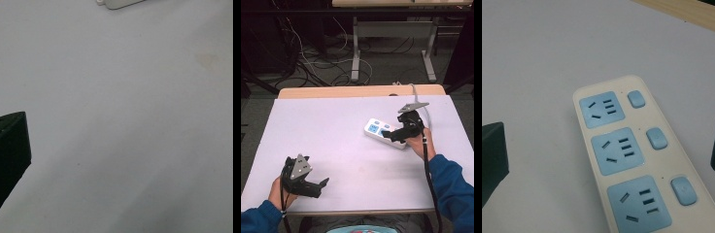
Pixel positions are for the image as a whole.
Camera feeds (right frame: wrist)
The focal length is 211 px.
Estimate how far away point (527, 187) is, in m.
0.181
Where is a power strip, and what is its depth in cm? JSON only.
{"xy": [633, 160], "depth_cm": 15.6}
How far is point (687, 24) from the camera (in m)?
0.289
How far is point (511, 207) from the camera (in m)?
0.172
